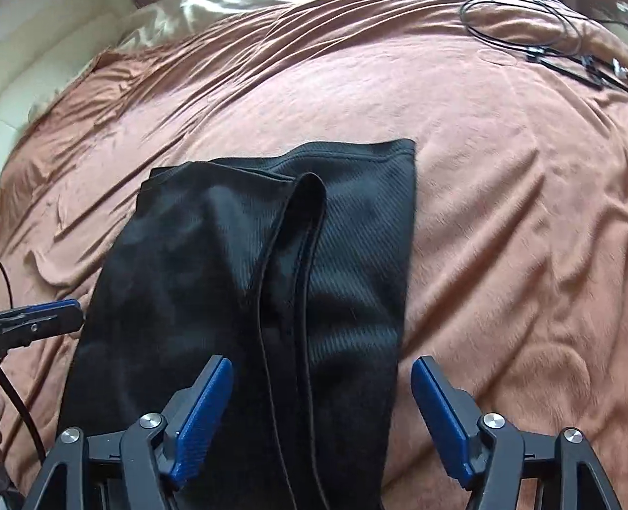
camera distance pixel 399,133 minus pixel 516,150	4.5 cm
camera distance the garment @ 251,270 minus pixel 394,378	4.5 cm
camera distance pixel 231,102 minus pixel 232,264	19.2 cm
pixel 325,237 camera depth	17.7 cm
3D dist pixel 516,150 to the garment @ 251,270	21.7 cm
lens-to-pixel 482,203 distance	17.7 cm
